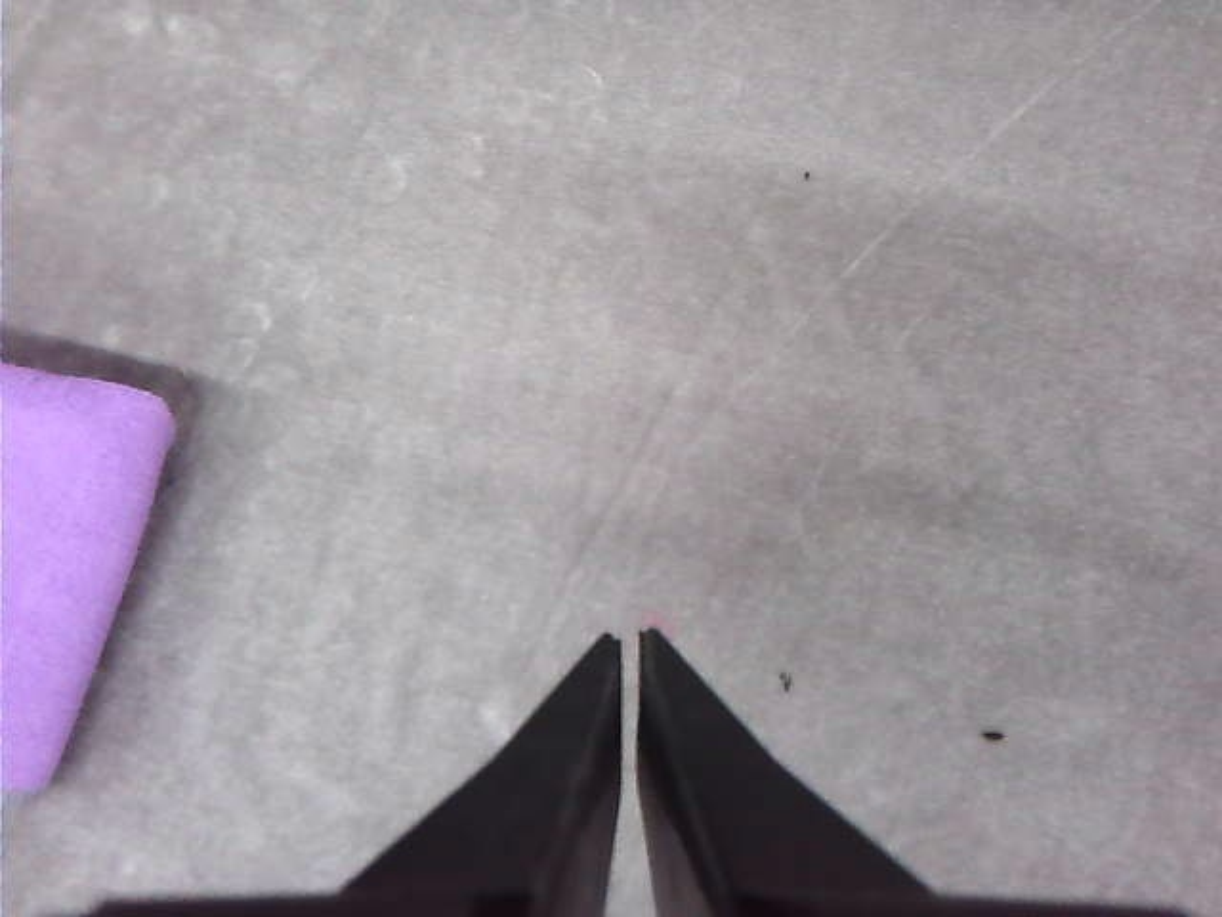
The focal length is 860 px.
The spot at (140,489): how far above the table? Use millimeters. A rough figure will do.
16 mm
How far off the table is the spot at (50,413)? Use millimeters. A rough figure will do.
27 mm
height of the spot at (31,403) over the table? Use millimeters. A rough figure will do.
27 mm
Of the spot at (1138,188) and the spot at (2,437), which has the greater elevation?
the spot at (2,437)
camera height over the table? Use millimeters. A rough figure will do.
243 mm
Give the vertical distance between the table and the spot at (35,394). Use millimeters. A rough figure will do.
29 mm
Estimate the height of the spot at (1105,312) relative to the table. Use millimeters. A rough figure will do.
0 mm
